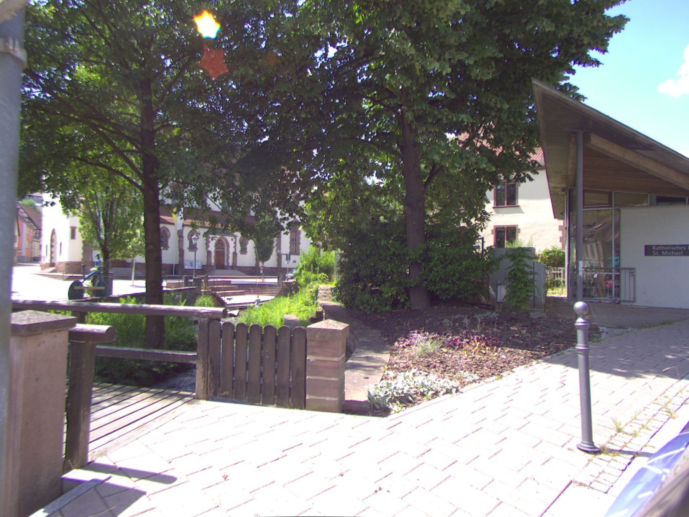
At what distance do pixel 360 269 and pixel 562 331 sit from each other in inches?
226

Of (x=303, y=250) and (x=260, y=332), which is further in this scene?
(x=303, y=250)

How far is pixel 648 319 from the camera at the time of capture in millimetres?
10014

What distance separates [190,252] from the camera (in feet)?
184

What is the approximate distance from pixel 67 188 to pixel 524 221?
1113 inches

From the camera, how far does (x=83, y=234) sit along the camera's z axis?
2213cm

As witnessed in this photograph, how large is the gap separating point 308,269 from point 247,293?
74.6 feet

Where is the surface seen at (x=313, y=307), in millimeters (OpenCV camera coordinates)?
(-1274, 1913, 17379)

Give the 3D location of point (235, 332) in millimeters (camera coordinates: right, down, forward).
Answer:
(-4481, 2899, 17225)

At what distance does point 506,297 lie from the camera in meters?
10.6

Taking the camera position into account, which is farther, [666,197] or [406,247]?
[666,197]

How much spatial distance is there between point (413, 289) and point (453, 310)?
1.49 metres

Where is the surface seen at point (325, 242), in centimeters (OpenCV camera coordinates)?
(-78, -61, 1695)

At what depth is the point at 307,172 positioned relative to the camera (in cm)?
1409

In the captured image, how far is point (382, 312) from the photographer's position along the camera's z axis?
11.5 m

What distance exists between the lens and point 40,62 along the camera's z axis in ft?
4.65

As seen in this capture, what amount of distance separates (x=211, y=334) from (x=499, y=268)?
13.5 meters

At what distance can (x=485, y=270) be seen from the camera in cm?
1115

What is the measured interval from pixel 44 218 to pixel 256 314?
172 feet

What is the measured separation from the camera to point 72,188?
14707 millimetres

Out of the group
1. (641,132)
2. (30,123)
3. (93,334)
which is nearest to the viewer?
(30,123)

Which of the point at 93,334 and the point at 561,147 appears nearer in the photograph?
the point at 93,334

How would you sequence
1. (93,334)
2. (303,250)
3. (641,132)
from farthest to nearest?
(303,250) → (93,334) → (641,132)
